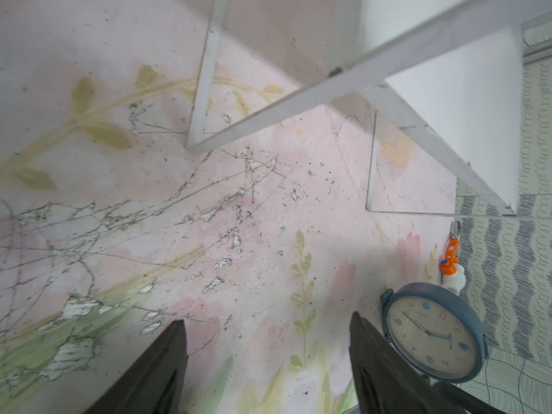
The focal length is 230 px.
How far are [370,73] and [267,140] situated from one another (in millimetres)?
184

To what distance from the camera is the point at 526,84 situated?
0.621 meters

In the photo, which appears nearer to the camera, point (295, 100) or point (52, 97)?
point (295, 100)

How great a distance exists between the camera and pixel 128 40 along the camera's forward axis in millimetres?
168

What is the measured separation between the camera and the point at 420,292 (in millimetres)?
348

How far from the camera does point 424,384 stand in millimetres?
65

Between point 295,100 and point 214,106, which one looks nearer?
point 295,100

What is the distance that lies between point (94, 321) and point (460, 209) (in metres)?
0.849

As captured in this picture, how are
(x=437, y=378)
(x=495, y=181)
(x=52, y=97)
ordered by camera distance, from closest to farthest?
(x=52, y=97) < (x=495, y=181) < (x=437, y=378)

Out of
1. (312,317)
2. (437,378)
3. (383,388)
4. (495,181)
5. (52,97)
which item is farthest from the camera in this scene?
(437,378)

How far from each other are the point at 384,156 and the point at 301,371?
33.0cm

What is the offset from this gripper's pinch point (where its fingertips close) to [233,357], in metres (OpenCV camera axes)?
(-0.039, 0.088, 0.131)

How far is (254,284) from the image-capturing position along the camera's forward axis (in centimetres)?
24.2

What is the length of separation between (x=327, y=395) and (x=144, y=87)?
0.388 m

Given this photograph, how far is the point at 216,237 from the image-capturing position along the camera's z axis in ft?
0.705

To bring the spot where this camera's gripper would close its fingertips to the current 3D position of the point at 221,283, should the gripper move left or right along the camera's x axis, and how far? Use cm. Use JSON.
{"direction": "left", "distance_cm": 4.9}

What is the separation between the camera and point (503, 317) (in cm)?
59.0

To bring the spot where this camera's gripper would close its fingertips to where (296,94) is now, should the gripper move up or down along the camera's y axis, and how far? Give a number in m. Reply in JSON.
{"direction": "up", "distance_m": 0.089}

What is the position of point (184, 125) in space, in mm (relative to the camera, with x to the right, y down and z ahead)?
(-79, -66, 194)

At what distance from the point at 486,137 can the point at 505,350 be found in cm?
68.5

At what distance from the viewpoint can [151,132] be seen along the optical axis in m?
0.179

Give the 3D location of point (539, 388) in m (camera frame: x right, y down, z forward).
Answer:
(0.573, 0.370, 0.533)

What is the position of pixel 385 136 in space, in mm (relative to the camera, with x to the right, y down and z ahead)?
(188, -114, 403)

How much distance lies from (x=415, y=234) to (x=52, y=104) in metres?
0.557

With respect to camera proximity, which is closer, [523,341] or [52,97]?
[52,97]

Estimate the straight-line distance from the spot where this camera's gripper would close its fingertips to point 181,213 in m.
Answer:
0.132

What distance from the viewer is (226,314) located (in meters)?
0.222
